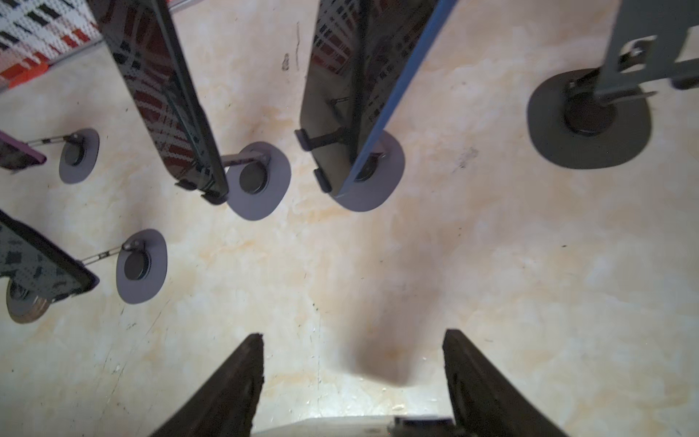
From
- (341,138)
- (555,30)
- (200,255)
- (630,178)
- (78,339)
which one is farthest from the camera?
(78,339)

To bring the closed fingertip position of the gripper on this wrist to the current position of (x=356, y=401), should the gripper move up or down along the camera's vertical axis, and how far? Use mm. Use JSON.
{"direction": "down", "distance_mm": 102}

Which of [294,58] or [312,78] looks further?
[294,58]

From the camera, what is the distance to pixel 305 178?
261 millimetres

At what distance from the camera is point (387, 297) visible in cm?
21.8

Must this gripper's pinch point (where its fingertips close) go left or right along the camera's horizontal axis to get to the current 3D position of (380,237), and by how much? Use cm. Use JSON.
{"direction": "right", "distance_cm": 2.6}

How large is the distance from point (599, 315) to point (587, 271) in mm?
29

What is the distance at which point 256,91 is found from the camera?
300 millimetres

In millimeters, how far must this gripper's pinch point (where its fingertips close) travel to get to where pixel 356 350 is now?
139

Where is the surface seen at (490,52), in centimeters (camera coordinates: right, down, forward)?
(12.9, -14.1, 23.1)

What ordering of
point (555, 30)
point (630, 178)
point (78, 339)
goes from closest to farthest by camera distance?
point (630, 178) < point (555, 30) < point (78, 339)

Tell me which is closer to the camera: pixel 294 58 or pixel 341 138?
pixel 341 138

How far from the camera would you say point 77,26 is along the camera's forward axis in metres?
0.442

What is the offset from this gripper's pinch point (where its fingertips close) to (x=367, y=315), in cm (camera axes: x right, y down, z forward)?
(1.3, 3.6, 12.6)

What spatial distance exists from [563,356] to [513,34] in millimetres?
259

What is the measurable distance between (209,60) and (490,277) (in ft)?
1.358

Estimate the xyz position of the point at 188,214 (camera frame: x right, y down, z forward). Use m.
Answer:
(-0.199, 0.002, 0.296)

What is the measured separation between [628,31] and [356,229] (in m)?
0.209

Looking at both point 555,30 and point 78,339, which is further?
point 78,339

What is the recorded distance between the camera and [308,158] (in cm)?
26.5

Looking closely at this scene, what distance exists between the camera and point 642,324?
17.0 centimetres

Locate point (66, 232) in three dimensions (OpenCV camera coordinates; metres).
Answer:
(-0.412, 0.027, 0.350)

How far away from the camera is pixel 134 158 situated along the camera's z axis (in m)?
0.339

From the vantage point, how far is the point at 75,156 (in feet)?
1.197

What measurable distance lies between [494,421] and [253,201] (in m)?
0.263

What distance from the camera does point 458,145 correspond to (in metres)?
0.224

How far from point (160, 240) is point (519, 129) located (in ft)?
1.327
